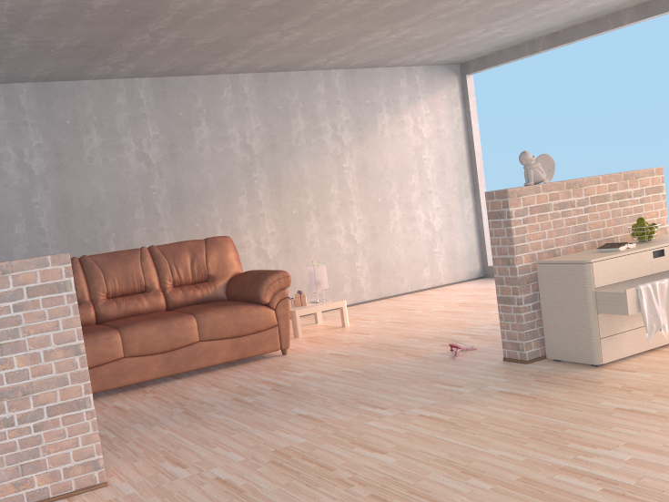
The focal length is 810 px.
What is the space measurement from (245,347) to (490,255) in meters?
4.26

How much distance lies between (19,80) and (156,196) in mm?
1520

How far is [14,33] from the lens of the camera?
523 centimetres

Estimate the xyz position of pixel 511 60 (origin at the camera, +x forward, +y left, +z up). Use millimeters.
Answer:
(8614, -1870, 2003)

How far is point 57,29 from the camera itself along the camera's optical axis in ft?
17.4

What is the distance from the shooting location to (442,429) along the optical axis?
3.77 meters

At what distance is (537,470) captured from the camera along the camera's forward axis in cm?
309

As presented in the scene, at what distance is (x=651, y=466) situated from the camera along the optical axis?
299cm

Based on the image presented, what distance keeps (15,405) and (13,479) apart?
0.31m

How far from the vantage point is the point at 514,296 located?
488cm

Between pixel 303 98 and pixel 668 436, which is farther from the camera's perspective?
pixel 303 98

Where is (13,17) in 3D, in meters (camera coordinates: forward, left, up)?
(4.88, 1.94, 1.40)

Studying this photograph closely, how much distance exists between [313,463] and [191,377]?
2468 mm

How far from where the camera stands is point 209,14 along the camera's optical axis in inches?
214

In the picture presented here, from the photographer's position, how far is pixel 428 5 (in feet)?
20.0

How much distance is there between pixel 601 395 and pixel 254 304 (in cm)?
287

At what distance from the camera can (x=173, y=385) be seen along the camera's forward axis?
559 cm

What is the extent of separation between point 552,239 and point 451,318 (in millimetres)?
2052

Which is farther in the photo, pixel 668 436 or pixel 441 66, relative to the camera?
pixel 441 66

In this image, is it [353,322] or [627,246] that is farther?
[353,322]

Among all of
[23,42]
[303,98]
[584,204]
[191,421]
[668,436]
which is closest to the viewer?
[668,436]

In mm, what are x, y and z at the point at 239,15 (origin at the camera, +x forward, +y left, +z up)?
(5589, 651, 1618)

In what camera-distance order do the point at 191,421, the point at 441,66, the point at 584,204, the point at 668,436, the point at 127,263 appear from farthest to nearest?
the point at 441,66 → the point at 127,263 → the point at 584,204 → the point at 191,421 → the point at 668,436
